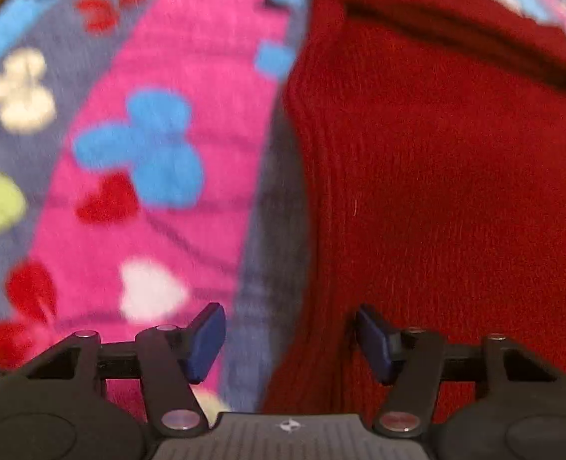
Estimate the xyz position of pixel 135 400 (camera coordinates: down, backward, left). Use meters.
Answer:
(0.070, -0.133, 0.061)

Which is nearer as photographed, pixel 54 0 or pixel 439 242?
pixel 439 242

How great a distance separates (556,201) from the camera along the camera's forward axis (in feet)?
0.769

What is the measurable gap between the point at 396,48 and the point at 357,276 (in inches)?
7.64

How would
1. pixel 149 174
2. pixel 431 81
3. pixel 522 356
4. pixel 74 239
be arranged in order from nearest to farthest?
pixel 522 356
pixel 74 239
pixel 149 174
pixel 431 81

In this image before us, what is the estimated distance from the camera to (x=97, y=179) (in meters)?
0.172

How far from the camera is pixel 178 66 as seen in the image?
0.212m

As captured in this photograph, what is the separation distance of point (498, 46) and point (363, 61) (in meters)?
0.182

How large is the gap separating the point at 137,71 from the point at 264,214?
0.122 meters

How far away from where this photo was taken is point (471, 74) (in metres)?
0.276

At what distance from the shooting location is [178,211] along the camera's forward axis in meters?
0.178

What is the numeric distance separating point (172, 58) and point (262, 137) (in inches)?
3.31

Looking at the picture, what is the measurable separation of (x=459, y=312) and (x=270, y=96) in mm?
165

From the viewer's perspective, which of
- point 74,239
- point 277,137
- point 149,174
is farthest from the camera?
point 277,137

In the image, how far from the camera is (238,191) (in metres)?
0.189

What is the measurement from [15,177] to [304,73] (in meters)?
0.178

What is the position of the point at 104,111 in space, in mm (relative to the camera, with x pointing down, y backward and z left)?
(-67, -187, 102)

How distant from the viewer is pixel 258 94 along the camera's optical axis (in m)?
0.217

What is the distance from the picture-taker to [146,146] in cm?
18.6

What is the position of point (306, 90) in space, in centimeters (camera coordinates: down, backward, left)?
(-8.1, -20.6, -1.3)

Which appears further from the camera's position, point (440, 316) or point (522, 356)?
point (440, 316)

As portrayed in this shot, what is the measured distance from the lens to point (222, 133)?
20.0cm

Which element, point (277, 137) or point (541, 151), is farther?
point (541, 151)
